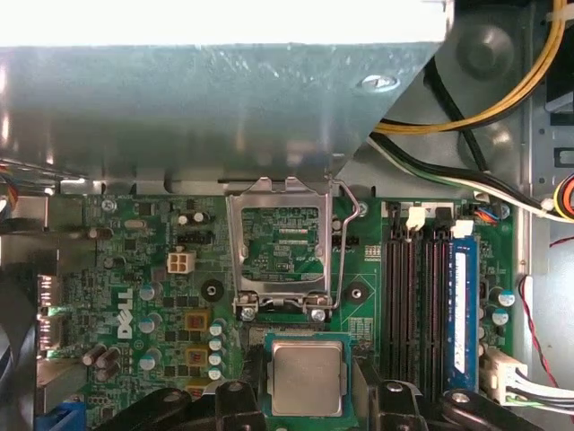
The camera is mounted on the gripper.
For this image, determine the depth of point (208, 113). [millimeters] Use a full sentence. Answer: Along the camera's viewing axis, point (208, 113) is 73 mm out.
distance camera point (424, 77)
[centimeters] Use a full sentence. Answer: Point (424, 77) lies at roughly 19.3 cm from the camera.
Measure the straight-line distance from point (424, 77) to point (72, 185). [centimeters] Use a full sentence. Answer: As the crow flies, point (424, 77) to point (72, 185) is 20.2 cm.
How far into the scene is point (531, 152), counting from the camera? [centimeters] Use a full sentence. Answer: The range from the camera to point (531, 152) is 18.6 cm.
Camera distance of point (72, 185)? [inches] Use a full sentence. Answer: Point (72, 185) is at a depth of 7.6 in.
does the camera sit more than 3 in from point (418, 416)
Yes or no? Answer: Yes
